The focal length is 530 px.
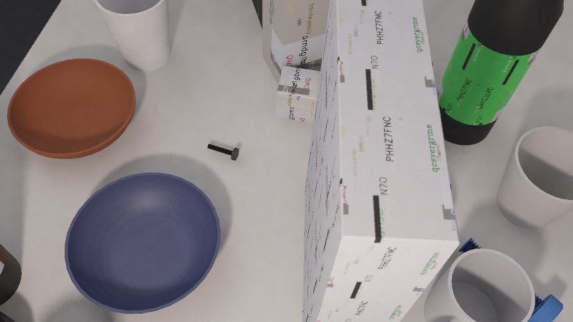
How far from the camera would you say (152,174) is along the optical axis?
1.794ft

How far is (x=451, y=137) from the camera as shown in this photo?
62.2 centimetres

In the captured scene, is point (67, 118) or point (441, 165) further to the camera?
point (67, 118)

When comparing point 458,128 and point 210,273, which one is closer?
point 210,273

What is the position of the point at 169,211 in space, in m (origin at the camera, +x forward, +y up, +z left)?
(0.558, -0.053, 0.123)

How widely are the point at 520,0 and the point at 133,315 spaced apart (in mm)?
453

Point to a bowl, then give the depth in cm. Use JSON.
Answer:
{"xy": [142, 243], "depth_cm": 54.2}

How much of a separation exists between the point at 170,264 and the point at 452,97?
1.136 feet

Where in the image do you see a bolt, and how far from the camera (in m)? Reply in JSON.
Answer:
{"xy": [224, 151], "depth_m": 0.599}

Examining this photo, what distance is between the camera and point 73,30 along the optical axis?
0.703m

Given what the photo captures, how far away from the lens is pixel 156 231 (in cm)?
54.9

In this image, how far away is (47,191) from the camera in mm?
574

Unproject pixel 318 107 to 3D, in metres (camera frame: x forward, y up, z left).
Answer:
(0.439, 0.044, -0.026)

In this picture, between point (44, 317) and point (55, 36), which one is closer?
point (44, 317)

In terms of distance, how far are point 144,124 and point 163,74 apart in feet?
0.259

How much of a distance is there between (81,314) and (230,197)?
185 mm

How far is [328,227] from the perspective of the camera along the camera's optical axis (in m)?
0.301

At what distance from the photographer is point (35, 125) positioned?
0.608 m

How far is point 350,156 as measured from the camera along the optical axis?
260 millimetres
